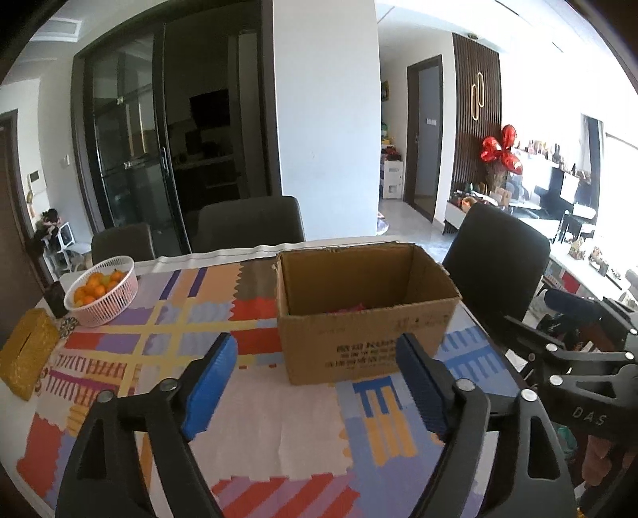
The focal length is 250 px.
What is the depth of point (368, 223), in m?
1.565
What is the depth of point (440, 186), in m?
2.408
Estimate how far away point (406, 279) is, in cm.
42.4
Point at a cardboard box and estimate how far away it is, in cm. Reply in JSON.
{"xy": [406, 292], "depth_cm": 43.9}
